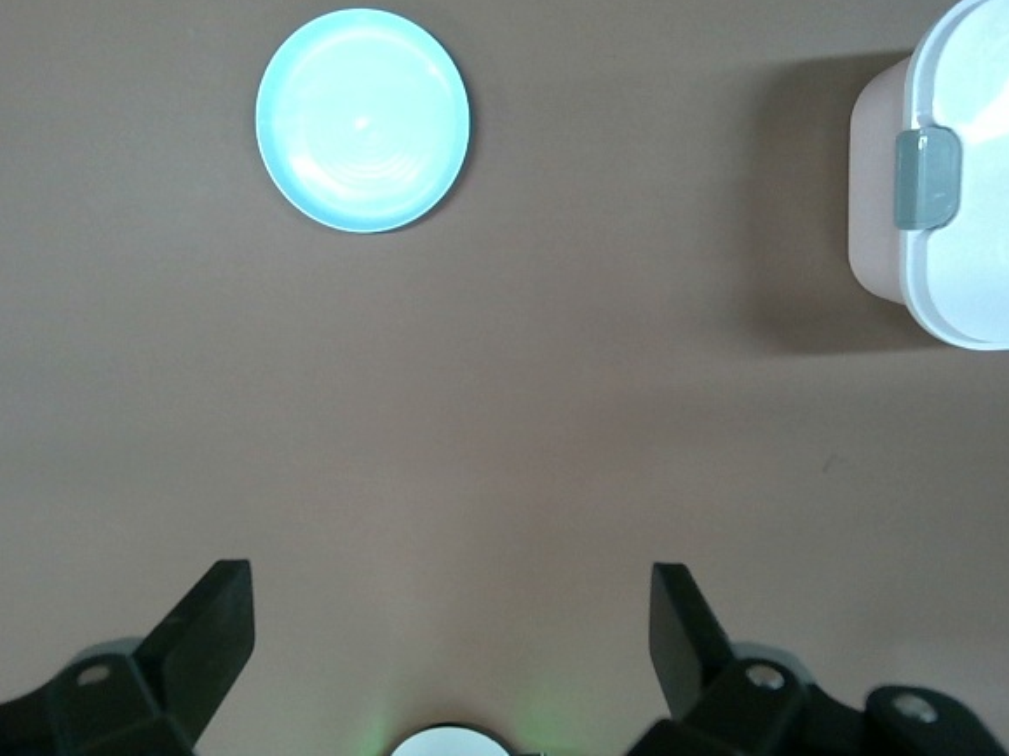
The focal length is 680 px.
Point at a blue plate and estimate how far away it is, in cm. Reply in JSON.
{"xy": [361, 103], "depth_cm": 58.5}
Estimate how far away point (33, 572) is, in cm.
67.9
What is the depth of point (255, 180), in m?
0.60
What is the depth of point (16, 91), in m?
0.60
